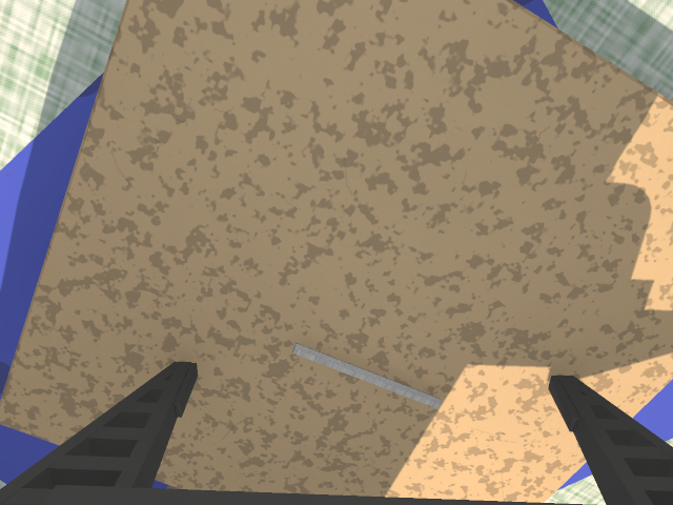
the box seen at (357, 243) depth estimate: 127 millimeters
pixel (3, 162) to the box seen at (357, 243) dist: 122 millimeters
3D dist pixel (45, 31) to pixel (461, 119): 122 millimeters
pixel (461, 119) range from camera: 113 millimeters
camera-to-pixel (189, 278) distance: 132 millimeters
foreground pick, pixel (9, 357) vs pixel (3, 162): pixel (3, 162)
